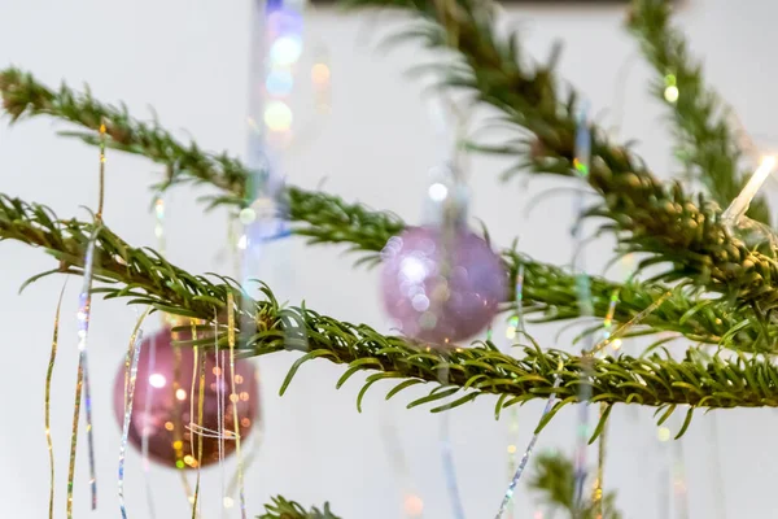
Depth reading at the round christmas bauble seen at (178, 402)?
0.32 m, roughly.
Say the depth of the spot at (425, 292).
0.30 m, roughly.
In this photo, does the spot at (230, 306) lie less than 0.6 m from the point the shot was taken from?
yes
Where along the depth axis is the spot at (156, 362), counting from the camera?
Depth: 0.33 m.
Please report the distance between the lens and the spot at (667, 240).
Close to 0.19 m.
